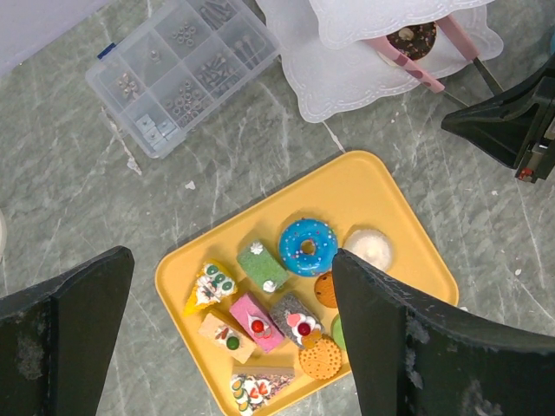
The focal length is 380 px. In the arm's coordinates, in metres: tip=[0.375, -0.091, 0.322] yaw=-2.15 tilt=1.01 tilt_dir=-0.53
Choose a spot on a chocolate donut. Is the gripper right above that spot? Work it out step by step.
Chocolate donut: at (413, 39)
Where the gripper would land: (260, 255)
Gap right in the picture: about 0.176 m
Gap up in the picture: about 0.249 m
Picture right, in the arm's axes = (cos(yaw), sin(yaw)) = (cos(-2.15), sin(-2.15)) = (-0.547, -0.837)
Picture up, in the arm's axes = (-sin(yaw), cos(yaw)) = (0.837, -0.547)
Move = gap right * picture right + gap up * picture up = 0.176 * (-0.547, -0.837) + 0.249 * (0.837, -0.547) = (0.112, -0.284) m
Target = tip + move = (0.375, -0.091) + (0.112, -0.284) = (0.487, -0.375) m
Length of the move = sqrt(0.112^2 + (-0.284)^2) = 0.305 m
Lined up (within 0.02 m)? 0.305 >= 0.02, so no
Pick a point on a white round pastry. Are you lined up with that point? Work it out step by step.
White round pastry: at (367, 243)
Where the gripper would land: (260, 255)
Gap right in the picture: about 0.118 m
Gap up in the picture: about 0.014 m
Picture right, in the arm's axes = (cos(yaw), sin(yaw)) = (cos(-2.15), sin(-2.15)) = (-0.547, -0.837)
Picture up, in the arm's axes = (-sin(yaw), cos(yaw)) = (0.837, -0.547)
Move = gap right * picture right + gap up * picture up = 0.118 * (-0.547, -0.837) + 0.014 * (0.837, -0.547) = (-0.053, -0.106) m
Target = tip + move = (0.375, -0.091) + (-0.053, -0.106) = (0.322, -0.197) m
Length of the move = sqrt((-0.053)^2 + (-0.106)^2) = 0.119 m
Lined up (within 0.02 m)? 0.119 >= 0.02, so no
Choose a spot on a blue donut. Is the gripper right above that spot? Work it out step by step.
Blue donut: at (309, 230)
Where the gripper would land: (260, 255)
Gap right in the picture: about 0.053 m
Gap up in the picture: about 0.028 m
Picture right, in the arm's axes = (cos(yaw), sin(yaw)) = (cos(-2.15), sin(-2.15)) = (-0.547, -0.837)
Picture up, in the arm's axes = (-sin(yaw), cos(yaw)) = (0.837, -0.547)
Move = gap right * picture right + gap up * picture up = 0.053 * (-0.547, -0.837) + 0.028 * (0.837, -0.547) = (-0.006, -0.060) m
Target = tip + move = (0.375, -0.091) + (-0.006, -0.060) = (0.369, -0.151) m
Length of the move = sqrt((-0.006)^2 + (-0.060)^2) = 0.060 m
Lined up (within 0.02 m)? 0.060 >= 0.02, so no
